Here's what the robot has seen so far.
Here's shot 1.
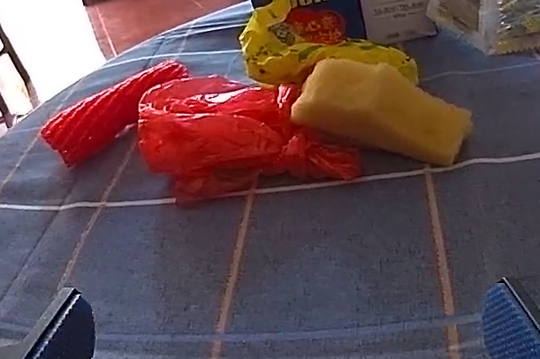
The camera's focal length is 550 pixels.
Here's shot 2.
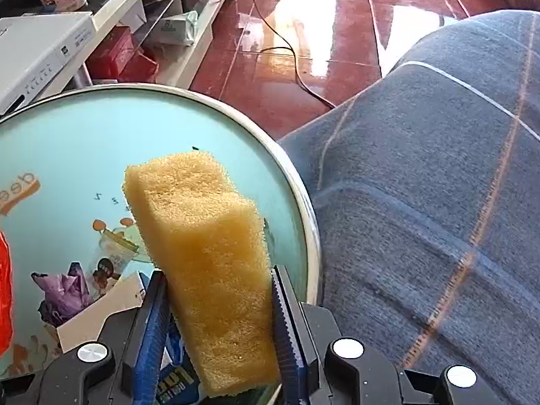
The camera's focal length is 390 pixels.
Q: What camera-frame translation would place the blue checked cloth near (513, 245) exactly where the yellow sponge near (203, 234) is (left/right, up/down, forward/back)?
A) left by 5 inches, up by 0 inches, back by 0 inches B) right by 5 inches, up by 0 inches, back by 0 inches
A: A) left by 5 inches, up by 0 inches, back by 0 inches
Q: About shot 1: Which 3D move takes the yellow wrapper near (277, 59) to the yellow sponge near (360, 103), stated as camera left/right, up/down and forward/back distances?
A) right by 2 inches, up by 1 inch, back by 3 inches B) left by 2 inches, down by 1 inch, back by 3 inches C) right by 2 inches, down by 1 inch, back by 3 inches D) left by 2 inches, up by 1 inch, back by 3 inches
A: C) right by 2 inches, down by 1 inch, back by 3 inches
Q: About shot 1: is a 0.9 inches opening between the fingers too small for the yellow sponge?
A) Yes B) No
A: A) Yes
